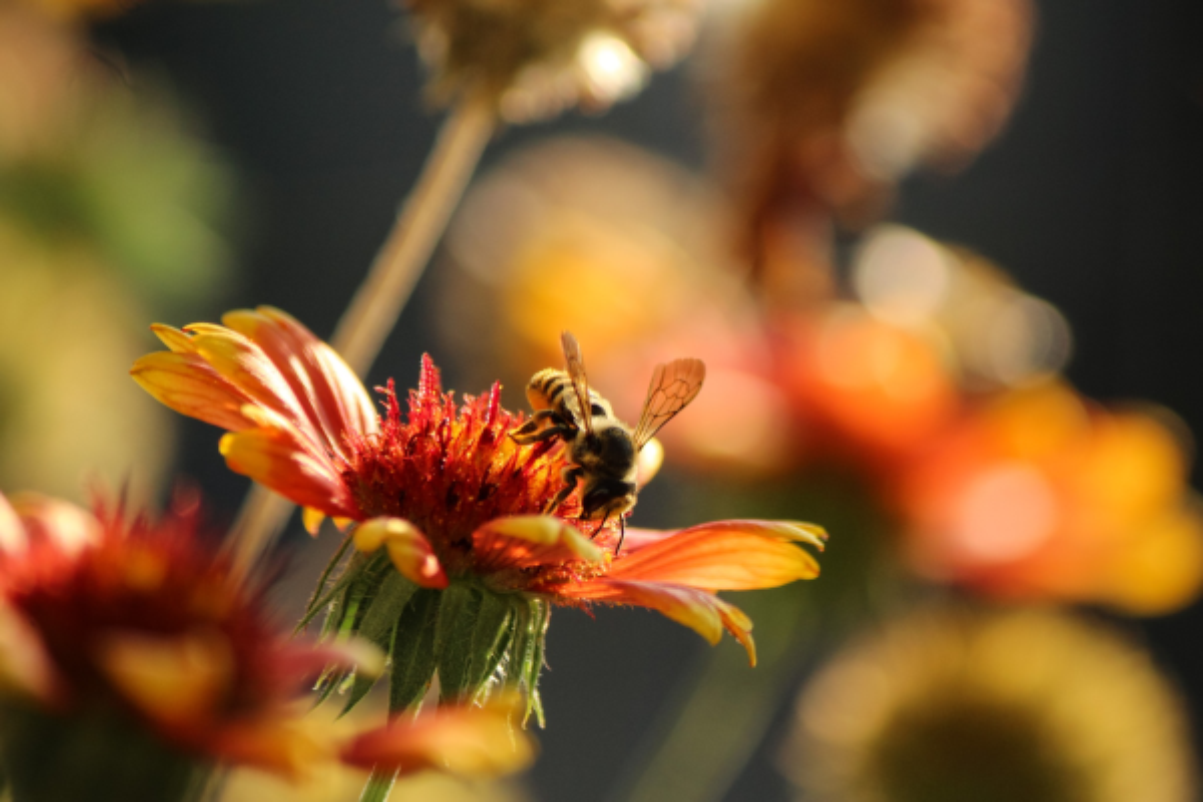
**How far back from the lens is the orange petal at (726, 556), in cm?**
I'd estimate 12.1 centimetres.

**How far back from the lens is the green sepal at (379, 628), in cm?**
I'd estimate 11.6 centimetres.

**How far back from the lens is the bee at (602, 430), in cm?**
I'd estimate 14.9 centimetres.

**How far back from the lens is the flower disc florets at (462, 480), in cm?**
I'd estimate 12.7 centimetres.

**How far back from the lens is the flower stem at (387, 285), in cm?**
I'd estimate 13.0 centimetres.

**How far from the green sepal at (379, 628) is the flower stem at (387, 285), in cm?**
Around 2.8 centimetres, point to point.

